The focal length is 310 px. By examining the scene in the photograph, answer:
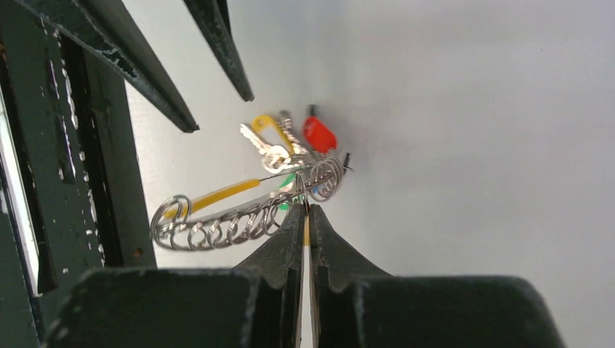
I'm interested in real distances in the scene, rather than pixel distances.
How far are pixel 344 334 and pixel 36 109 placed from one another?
317 millimetres

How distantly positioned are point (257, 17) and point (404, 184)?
0.688 feet

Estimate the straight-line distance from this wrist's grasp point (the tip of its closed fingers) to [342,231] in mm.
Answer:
168

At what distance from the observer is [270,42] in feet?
0.911

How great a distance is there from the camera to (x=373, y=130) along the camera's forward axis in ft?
0.996

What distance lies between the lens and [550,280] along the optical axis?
36.1 centimetres

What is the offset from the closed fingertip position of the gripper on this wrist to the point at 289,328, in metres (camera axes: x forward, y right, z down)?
(-0.091, -0.002, 0.012)

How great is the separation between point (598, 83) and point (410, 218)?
26.4 cm

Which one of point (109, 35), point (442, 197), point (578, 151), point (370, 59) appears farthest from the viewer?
point (578, 151)

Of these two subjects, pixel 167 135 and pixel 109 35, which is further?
pixel 167 135

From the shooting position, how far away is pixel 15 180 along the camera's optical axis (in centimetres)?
25.1

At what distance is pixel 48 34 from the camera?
245mm

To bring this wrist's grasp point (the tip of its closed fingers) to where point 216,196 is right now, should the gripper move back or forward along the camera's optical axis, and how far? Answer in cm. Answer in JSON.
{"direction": "forward", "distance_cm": 13.4}

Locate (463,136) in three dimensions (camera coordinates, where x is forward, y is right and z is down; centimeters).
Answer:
(32.2, 15.9, -3.9)

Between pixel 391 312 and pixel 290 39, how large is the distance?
285mm

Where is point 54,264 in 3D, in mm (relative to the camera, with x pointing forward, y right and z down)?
(265, -220, 78)

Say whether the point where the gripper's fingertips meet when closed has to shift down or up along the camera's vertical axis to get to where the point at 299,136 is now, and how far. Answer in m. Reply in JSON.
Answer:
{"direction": "up", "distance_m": 0.052}

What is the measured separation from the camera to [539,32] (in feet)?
1.064

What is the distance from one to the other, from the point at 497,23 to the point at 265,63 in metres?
0.241

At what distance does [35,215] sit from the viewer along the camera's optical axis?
0.851 ft

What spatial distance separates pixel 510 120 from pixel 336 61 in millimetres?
199

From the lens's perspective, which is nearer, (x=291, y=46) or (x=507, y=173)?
(x=291, y=46)

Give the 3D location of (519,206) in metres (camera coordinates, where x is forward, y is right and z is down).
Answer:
(0.343, 0.232, 0.036)

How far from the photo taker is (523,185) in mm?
341

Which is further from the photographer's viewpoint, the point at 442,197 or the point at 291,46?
the point at 442,197

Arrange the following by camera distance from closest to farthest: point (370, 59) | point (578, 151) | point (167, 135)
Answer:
point (167, 135) → point (370, 59) → point (578, 151)

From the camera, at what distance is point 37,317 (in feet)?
0.869
